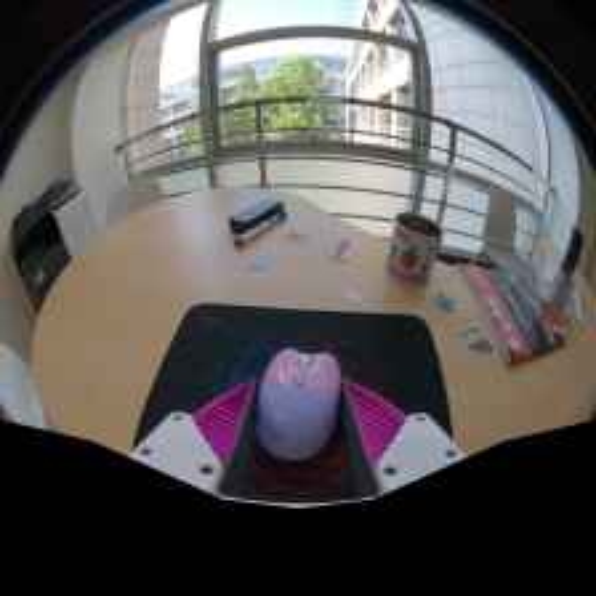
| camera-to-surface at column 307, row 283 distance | 31.4 centimeters |
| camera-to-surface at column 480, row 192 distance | 121.4 centimeters |
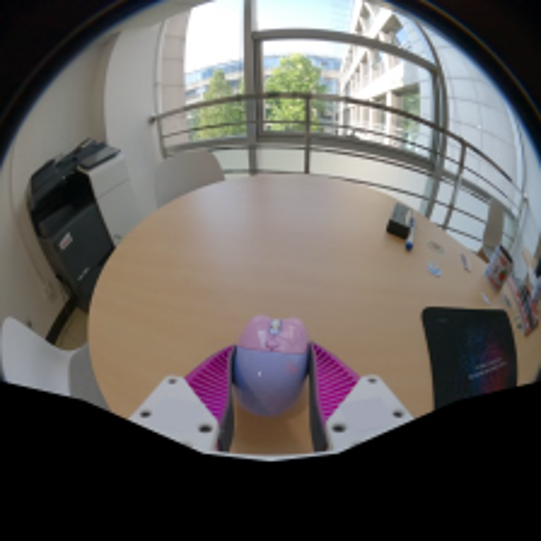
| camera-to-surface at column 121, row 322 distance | 23.9 centimeters |
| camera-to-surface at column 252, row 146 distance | 145.2 centimeters |
